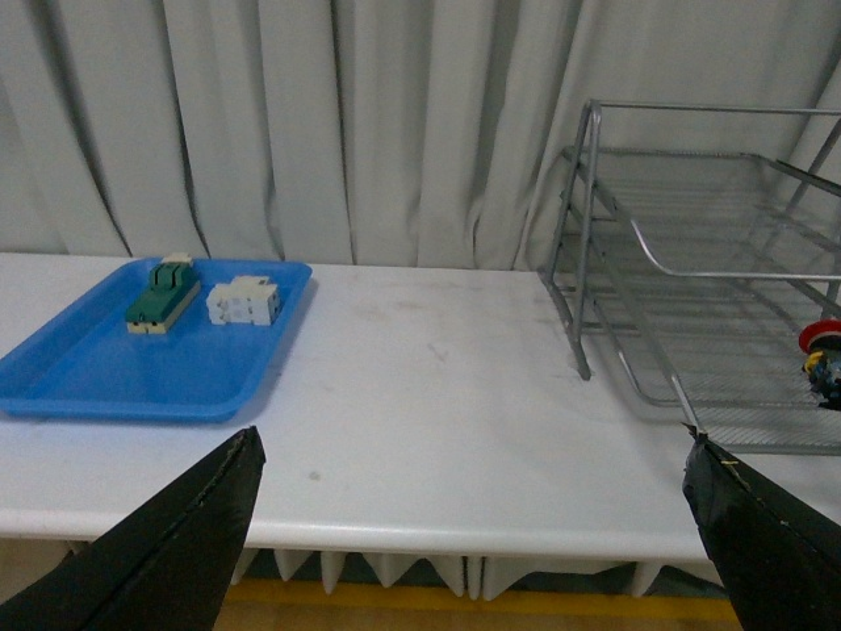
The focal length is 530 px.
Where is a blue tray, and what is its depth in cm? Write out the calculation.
Pixel: (80, 383)
Edges: (30, 337), (279, 343)
Size in the image = √((279 - 30)² + (343 - 337)²) = 249 px
Physical size ≈ 26.5 cm
Distance from the camera = focal length × physical size / size in the image = 530 × 26.5 / 249 = 56.4 cm
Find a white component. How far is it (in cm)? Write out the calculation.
Pixel: (242, 300)
Edges: (206, 301), (280, 301)
Size in the image = 280 - 206 = 74 px
Physical size ≈ 8.6 cm
Distance from the camera = focal length × physical size / size in the image = 530 × 8.6 / 74 = 61.6 cm
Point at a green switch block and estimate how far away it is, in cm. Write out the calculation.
Pixel: (163, 292)
Edges: (148, 286), (181, 312)
Size in the image = √((181 - 148)² + (312 - 286)²) = 42 px
Physical size ≈ 5.4 cm
Distance from the camera = focal length × physical size / size in the image = 530 × 5.4 / 42 = 68.1 cm
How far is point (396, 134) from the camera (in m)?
0.686
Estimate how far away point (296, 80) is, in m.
0.636
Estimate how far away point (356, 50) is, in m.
0.617
